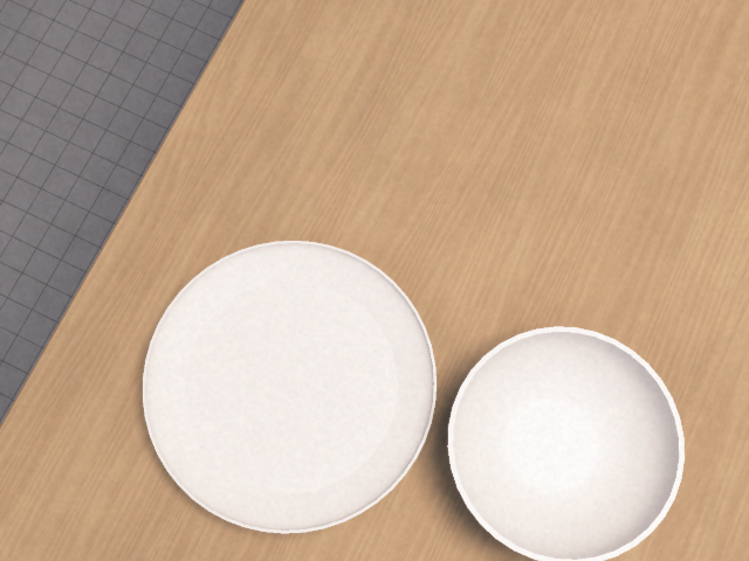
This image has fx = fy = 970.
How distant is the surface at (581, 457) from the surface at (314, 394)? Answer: ~0.171 m.
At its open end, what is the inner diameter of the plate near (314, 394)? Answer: ~0.179 m.
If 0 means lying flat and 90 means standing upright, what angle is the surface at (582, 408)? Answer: ~4°.
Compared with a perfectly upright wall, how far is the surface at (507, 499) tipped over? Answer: ~54°.
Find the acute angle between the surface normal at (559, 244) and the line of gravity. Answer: ~0°.
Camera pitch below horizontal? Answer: ~76°.
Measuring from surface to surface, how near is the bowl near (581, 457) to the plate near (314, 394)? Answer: ~0.018 m.
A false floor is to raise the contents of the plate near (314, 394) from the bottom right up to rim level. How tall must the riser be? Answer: ~0.013 m.
